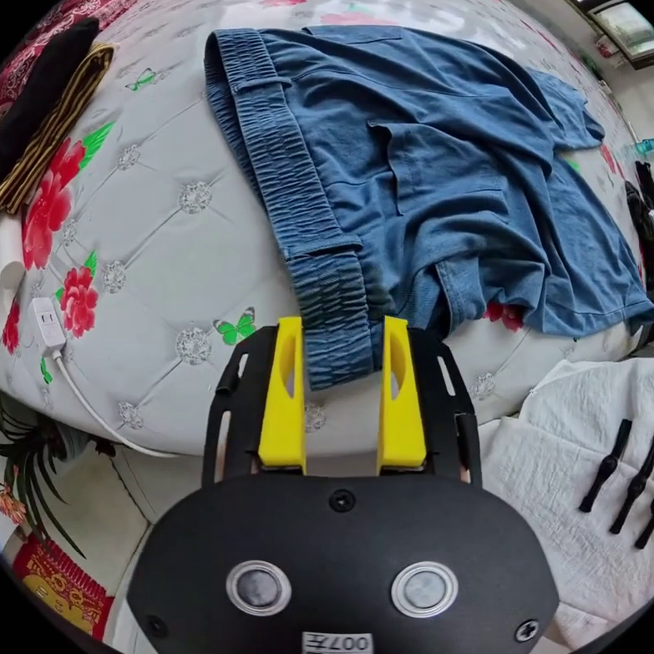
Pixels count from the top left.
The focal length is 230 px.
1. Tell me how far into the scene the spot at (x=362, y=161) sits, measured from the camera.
About 16.2 cm from the camera.
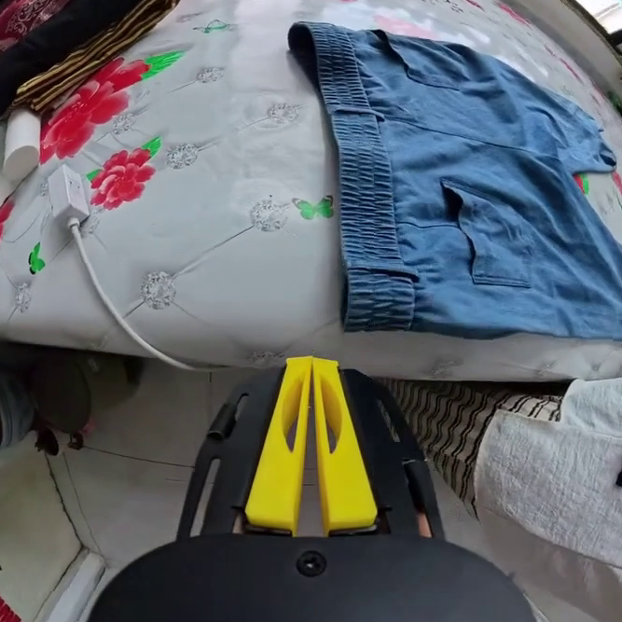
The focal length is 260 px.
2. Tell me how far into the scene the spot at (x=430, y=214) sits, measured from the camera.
About 21.8 cm from the camera.
